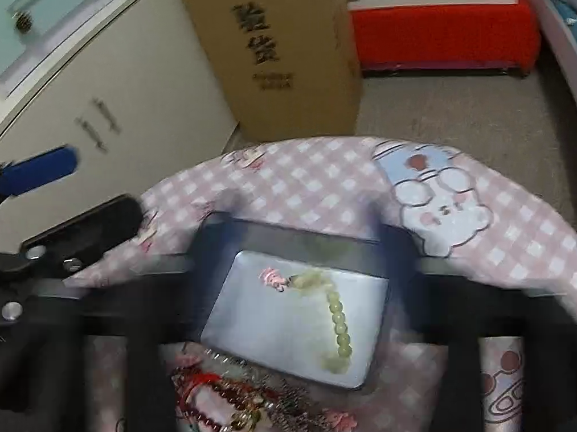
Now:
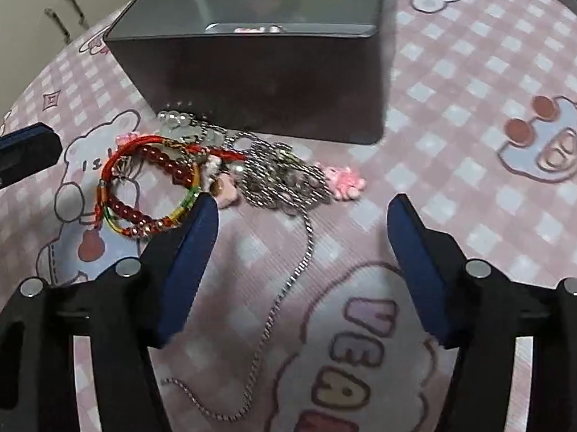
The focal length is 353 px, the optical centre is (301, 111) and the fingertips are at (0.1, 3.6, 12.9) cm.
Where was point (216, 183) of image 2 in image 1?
[255, 415]
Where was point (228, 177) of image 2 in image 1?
[265, 412]
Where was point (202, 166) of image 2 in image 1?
[245, 404]
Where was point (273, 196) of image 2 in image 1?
[294, 428]
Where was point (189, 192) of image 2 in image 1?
[237, 411]
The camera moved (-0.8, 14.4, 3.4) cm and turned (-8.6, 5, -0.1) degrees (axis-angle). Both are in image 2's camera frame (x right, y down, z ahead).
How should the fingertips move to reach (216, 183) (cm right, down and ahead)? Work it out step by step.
Match in image 1: (255, 415)
Lens distortion: too large to triangulate
Depth by eye ≈ 16.3 cm
Right of the camera = (x - centre x) · depth / focal length = (216 - 301) · 16.3 / 353 = -3.9 cm
Down from the camera = (y - centre y) · depth / focal length = (183 - 111) · 16.3 / 353 = 3.3 cm
From the fingertips = (right, down, depth) - fingertips = (-3.9, 3.3, 16.3) - (0.1, 3.6, 12.9) = (-4.0, -0.3, 3.4) cm
Would the fingertips close on that exact spot? no
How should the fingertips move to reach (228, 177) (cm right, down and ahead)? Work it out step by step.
Match in image 1: (265, 412)
Lens distortion: too large to triangulate
Depth by eye ≈ 16.5 cm
Right of the camera = (x - centre x) · depth / focal length = (228 - 301) · 16.5 / 353 = -3.4 cm
Down from the camera = (y - centre y) · depth / focal length = (177 - 111) · 16.5 / 353 = 3.1 cm
From the fingertips = (right, down, depth) - fingertips = (-3.4, 3.1, 16.5) - (0.1, 3.6, 12.9) = (-3.5, -0.5, 3.6) cm
Would the fingertips close on that exact spot? no
